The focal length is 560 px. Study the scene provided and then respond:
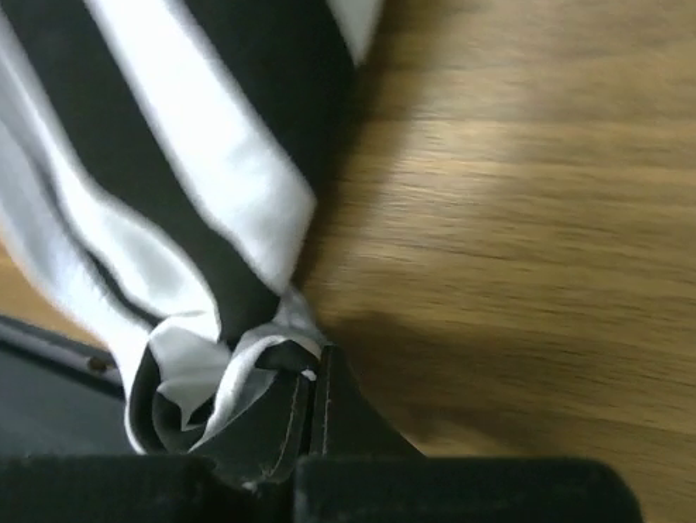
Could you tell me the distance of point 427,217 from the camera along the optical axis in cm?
12.3

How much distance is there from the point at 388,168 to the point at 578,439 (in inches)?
2.99

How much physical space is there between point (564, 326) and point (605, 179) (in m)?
0.033

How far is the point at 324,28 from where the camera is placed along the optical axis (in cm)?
11.0

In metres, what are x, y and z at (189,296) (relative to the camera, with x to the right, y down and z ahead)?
(-0.043, 0.010, 0.149)

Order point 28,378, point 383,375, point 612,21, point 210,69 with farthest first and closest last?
point 28,378 → point 383,375 → point 210,69 → point 612,21

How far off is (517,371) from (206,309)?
0.080m

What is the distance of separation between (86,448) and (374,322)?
0.217 m

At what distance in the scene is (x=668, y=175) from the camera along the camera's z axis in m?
0.095

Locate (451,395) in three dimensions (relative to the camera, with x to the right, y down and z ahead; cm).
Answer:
(2.6, 3.4, 14.0)

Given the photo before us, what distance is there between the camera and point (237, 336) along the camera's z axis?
0.145 meters

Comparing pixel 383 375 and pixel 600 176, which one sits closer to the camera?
pixel 600 176

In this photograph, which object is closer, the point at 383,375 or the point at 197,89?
the point at 197,89

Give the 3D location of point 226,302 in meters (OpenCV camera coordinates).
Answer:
(-0.031, 0.011, 0.142)

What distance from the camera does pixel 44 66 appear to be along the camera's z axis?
0.474 feet

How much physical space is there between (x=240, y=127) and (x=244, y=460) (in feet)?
0.251

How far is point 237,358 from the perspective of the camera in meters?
0.134

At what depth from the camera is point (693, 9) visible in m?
0.085

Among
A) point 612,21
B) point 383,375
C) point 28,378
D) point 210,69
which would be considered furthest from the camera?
point 28,378

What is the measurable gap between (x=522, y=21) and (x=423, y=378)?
86 millimetres

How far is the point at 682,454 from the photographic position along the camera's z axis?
0.114 meters

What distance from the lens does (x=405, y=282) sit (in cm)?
13.4

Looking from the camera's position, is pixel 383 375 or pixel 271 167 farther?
pixel 383 375
